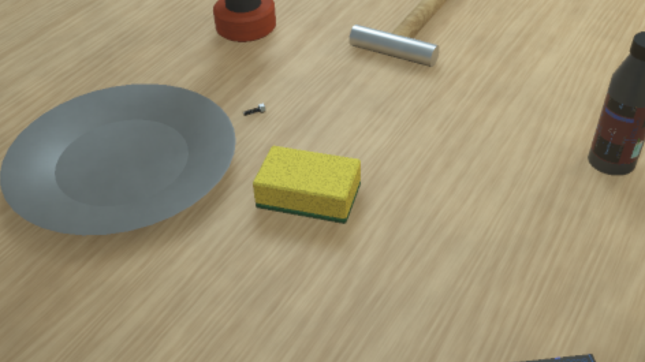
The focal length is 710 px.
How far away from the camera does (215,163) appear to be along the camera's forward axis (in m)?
0.736

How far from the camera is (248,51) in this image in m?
0.920

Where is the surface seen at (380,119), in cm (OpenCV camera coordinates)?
(6.4, -6.8, 80.4)

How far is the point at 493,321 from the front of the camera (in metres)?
0.595

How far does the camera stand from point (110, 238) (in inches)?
26.72

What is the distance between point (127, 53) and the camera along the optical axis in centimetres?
92.5

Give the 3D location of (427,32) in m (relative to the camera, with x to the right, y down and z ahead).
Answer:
(0.134, -0.192, 0.938)

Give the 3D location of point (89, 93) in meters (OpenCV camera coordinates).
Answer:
(-0.274, -0.103, 0.831)

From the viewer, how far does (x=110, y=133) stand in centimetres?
79.5

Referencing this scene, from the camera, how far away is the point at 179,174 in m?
0.739

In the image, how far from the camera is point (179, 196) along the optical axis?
702 mm

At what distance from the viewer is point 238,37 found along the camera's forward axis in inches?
36.52
